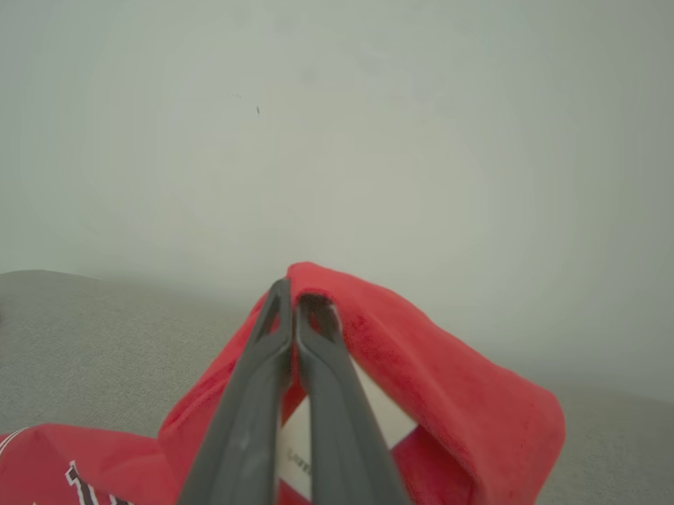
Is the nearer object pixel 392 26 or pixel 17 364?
pixel 17 364

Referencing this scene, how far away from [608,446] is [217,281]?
20.59 inches

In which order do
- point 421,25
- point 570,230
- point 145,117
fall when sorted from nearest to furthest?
point 421,25 → point 570,230 → point 145,117

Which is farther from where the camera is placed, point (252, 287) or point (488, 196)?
point (252, 287)

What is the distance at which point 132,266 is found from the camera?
0.612 m

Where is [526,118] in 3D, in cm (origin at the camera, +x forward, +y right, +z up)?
(38.9, 20.1, 14.4)

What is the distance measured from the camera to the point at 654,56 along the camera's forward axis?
0.343 m

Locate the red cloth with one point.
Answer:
[423,382]

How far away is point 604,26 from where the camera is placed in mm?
342

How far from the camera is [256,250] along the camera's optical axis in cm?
53.9

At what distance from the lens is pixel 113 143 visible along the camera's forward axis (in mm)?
517

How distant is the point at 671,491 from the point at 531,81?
379 millimetres

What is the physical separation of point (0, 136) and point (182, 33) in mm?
426

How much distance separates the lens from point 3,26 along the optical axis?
0.472m

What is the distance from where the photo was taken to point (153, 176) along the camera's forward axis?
0.525m

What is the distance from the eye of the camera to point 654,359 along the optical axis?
47.0cm

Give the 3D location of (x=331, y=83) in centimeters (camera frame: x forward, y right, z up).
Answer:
(41.5, -0.6, 19.9)

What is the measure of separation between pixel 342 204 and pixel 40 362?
36.8 centimetres
